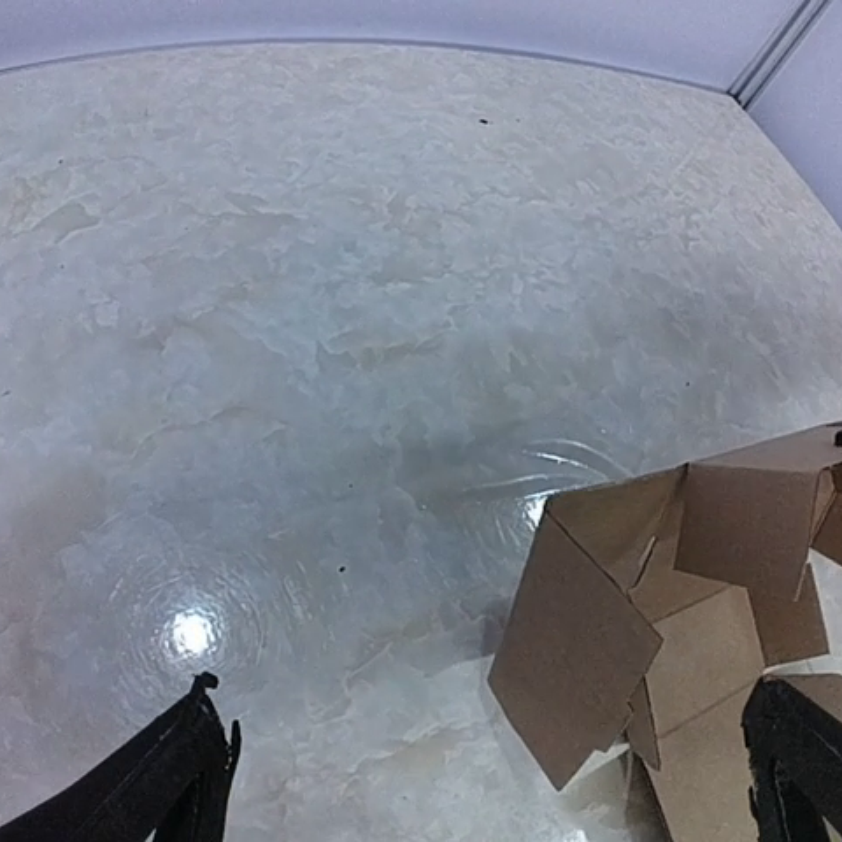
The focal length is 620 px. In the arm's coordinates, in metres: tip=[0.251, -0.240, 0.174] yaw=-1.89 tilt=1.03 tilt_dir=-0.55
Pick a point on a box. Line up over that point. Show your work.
Box: at (644, 630)
Where the gripper would land: (342, 739)
Gap right in the picture ~ 0.069 m
Gap up in the picture ~ 0.028 m
Picture right, in the arm's axes = (cos(yaw), sin(yaw)) = (cos(-1.89), sin(-1.89)) = (-0.314, -0.949)
Picture up, in the arm's axes = (-sin(yaw), cos(yaw)) = (0.949, -0.314)
Move = gap right * picture right + gap up * picture up = 0.069 * (-0.314, -0.949) + 0.028 * (0.949, -0.314) = (0.005, -0.074) m
New position = tip + move = (0.251, -0.240) + (0.005, -0.074) = (0.256, -0.314) m
Distance to move = sqrt(0.005**2 + (-0.074)**2) = 0.074 m
Lined up before moving (within 0.02 m)? 0.074 >= 0.02, so no
